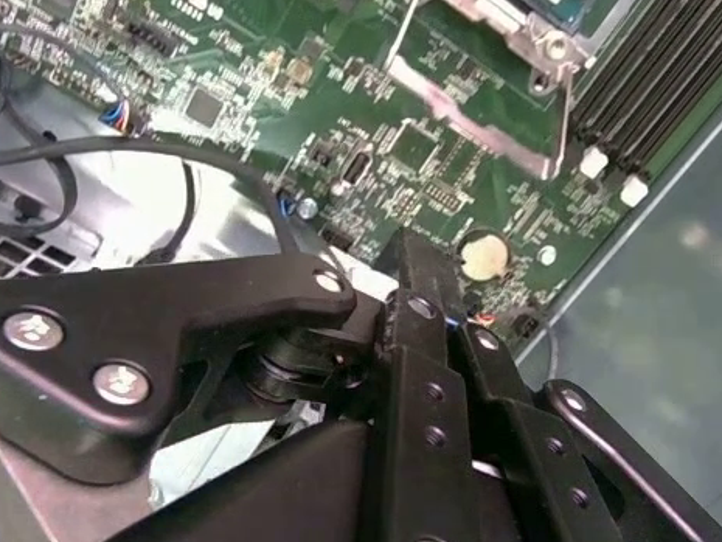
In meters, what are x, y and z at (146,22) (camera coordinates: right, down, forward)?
(-0.075, -0.087, 0.220)

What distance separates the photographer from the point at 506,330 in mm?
272

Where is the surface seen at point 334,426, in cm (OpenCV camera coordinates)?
(-0.4, 2.2, 8.5)

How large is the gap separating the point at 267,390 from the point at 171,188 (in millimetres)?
170

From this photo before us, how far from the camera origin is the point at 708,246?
0.671 feet

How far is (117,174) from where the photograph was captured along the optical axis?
256 mm

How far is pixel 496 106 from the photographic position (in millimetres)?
234

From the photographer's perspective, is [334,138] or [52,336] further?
[334,138]

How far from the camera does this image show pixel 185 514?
62 millimetres

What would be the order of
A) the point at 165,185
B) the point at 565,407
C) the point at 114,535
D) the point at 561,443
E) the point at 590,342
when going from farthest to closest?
the point at 165,185
the point at 590,342
the point at 565,407
the point at 561,443
the point at 114,535

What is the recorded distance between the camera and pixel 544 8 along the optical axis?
0.709ft

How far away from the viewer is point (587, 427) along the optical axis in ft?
0.36

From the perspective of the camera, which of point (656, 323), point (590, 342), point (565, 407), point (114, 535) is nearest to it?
point (114, 535)

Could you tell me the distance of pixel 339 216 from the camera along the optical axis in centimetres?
25.1

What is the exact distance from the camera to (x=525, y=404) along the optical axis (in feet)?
0.34

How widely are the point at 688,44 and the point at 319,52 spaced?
13.4cm

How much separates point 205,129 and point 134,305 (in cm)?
16.7

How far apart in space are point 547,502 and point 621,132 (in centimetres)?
19.1

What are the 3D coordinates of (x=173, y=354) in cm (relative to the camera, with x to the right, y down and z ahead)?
(-2.4, 1.1, 7.7)

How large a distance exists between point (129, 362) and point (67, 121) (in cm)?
20.7

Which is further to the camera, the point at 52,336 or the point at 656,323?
the point at 656,323

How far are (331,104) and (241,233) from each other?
0.07 metres

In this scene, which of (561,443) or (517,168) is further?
(517,168)
